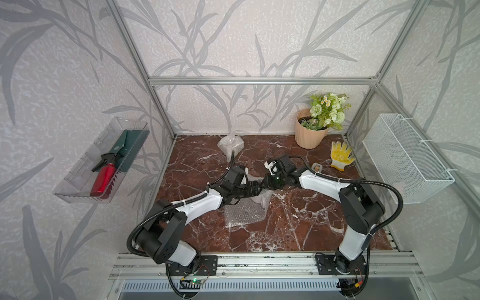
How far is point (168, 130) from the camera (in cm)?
118.2
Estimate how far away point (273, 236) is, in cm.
83.0
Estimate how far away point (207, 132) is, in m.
1.265
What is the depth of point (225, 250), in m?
0.794
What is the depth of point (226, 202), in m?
0.660
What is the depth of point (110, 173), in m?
0.614
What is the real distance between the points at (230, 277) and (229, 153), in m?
0.574
